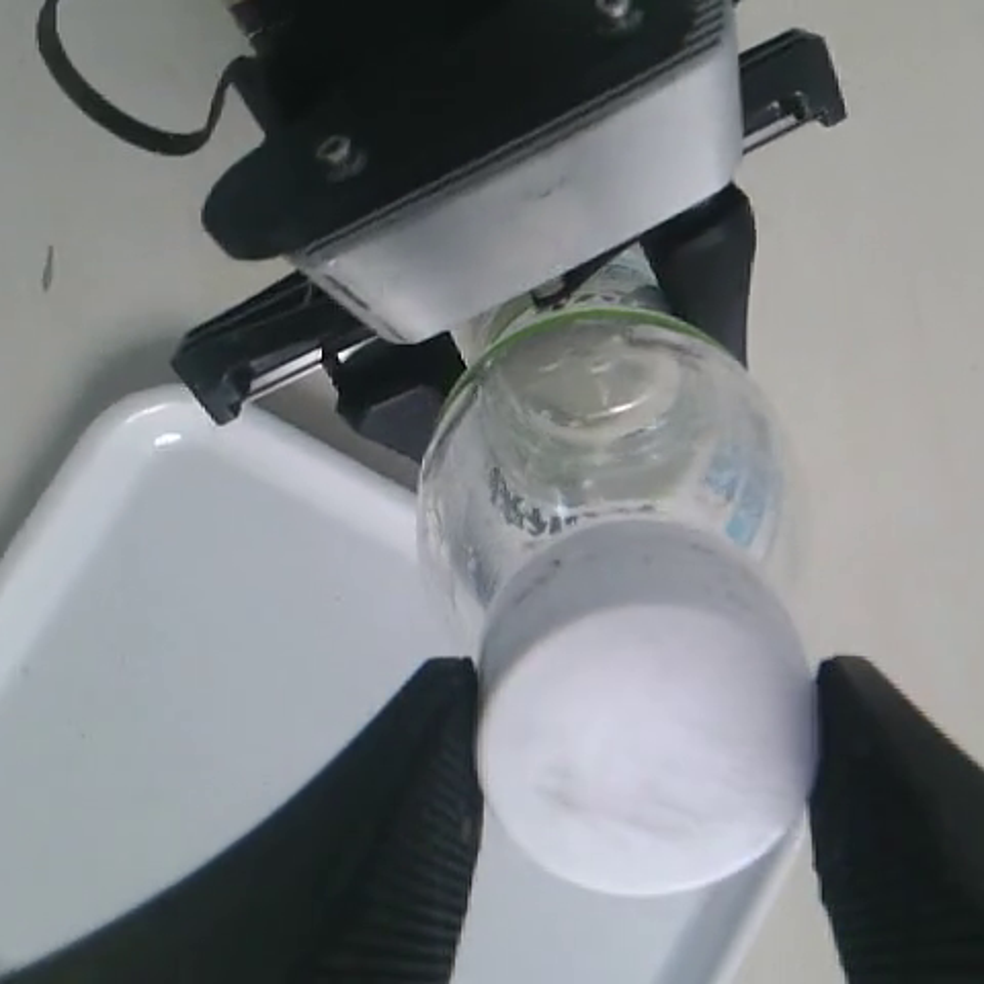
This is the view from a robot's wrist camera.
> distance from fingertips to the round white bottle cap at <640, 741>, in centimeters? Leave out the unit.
2.5
